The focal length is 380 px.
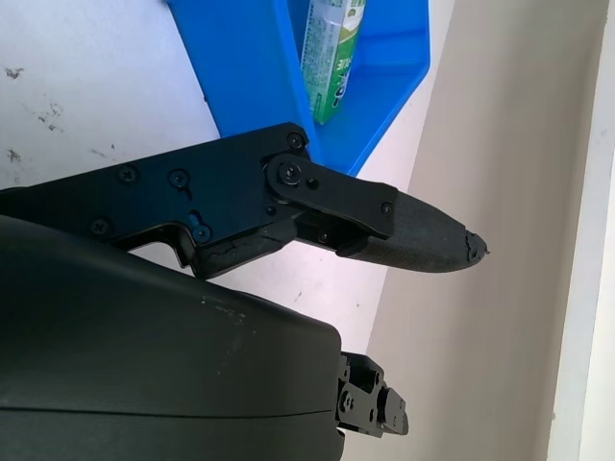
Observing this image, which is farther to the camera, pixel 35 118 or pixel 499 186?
pixel 499 186

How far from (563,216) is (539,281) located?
0.271ft

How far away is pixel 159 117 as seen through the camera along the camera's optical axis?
0.652 feet

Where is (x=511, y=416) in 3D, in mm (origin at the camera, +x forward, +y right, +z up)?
(417, 219, -206)

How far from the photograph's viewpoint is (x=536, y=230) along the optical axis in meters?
0.45

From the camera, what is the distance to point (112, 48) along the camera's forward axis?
173mm

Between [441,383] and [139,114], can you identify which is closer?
[139,114]

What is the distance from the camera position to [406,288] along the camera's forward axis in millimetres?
518

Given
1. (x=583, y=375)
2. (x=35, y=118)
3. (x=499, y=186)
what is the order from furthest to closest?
1. (x=499, y=186)
2. (x=583, y=375)
3. (x=35, y=118)

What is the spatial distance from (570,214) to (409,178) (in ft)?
0.69

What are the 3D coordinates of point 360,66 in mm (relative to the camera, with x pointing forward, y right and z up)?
(362, 44, 159)

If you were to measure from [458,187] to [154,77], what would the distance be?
0.43 metres

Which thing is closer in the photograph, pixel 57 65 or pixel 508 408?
pixel 57 65

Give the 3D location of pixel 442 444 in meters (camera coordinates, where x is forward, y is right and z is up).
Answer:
(0.447, 0.152, -0.254)

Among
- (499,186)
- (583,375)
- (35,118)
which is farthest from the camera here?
(499,186)

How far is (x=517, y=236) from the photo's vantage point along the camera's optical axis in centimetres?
46.3

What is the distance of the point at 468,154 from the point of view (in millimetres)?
523

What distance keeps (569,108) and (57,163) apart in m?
0.54

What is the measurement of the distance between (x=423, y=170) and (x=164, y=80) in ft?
1.41

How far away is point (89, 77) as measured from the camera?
0.17m

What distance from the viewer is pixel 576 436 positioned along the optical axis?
1.124 feet

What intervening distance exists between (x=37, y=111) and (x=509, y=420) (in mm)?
496

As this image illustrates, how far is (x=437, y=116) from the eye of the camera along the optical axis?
0.56m
